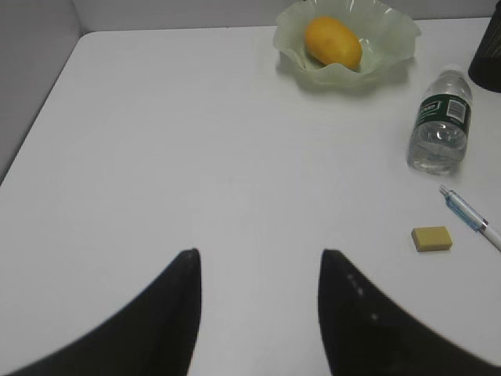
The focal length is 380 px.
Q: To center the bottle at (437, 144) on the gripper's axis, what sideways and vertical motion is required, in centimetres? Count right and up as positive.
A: (+19.7, -4.4)
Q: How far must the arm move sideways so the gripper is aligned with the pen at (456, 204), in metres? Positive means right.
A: +0.214
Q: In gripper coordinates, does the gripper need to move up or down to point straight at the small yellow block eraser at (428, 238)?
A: down
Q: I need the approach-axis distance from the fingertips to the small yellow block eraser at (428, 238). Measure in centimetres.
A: 23.6
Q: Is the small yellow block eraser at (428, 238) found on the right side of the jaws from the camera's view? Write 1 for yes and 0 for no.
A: 1
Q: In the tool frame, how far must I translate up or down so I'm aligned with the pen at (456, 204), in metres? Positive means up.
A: -0.101
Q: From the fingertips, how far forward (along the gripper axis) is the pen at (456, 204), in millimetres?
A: 276
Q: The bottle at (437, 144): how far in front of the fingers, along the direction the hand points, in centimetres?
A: 30.5
